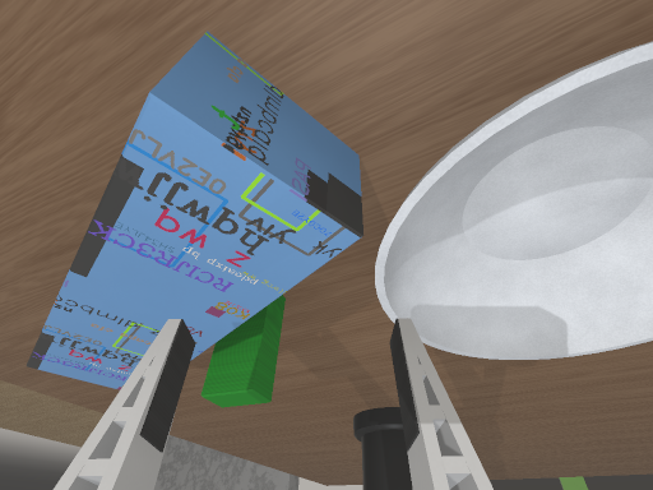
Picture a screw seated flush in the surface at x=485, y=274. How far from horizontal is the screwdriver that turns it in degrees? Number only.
56
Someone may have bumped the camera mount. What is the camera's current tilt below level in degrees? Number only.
43
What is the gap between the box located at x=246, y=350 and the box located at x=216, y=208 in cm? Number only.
0.8
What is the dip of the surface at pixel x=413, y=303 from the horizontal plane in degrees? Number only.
49
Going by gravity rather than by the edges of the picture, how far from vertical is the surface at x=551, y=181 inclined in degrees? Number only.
90
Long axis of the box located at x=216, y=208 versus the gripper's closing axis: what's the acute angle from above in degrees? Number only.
50
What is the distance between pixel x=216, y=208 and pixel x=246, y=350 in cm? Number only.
10.3
